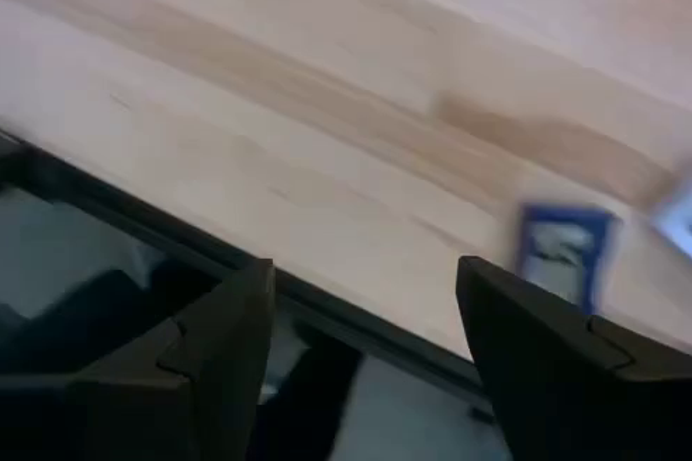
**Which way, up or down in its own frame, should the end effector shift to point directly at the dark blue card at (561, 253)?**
down

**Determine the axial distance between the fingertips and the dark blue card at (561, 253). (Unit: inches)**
3.2

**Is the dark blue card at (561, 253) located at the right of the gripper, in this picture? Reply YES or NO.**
YES

